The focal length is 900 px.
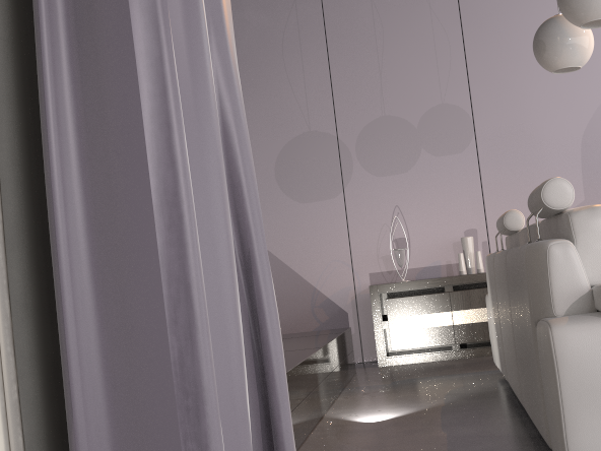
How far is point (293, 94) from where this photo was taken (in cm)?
671

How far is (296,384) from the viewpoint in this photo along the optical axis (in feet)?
11.7

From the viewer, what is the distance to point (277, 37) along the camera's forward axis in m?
6.75

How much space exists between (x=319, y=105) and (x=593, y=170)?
2035mm

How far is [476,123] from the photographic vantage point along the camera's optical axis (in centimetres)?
650

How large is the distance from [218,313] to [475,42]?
586cm

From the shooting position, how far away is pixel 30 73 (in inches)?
41.3

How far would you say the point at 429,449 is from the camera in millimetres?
3135

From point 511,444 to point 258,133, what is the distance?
13.4 feet

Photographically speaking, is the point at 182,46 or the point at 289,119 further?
the point at 289,119

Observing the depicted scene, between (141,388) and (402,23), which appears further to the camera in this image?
(402,23)

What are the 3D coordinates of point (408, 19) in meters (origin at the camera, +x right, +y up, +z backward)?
(0.80, 1.52, -6.61)

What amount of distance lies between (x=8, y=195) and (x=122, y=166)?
0.18m

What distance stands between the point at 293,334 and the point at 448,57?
2.36 metres

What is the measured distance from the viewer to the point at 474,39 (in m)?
6.53

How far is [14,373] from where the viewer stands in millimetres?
918

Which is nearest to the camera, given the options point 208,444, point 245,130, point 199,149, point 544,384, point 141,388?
point 141,388

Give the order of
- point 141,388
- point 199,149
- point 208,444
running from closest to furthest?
point 141,388 < point 208,444 < point 199,149

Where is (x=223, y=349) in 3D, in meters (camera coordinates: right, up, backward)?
(-0.09, -0.14, -1.02)

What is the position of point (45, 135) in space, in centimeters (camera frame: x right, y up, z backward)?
(-24, 9, -86)

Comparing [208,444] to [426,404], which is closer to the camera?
[208,444]

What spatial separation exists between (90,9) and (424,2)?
19.7 feet

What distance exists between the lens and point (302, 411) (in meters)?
3.61
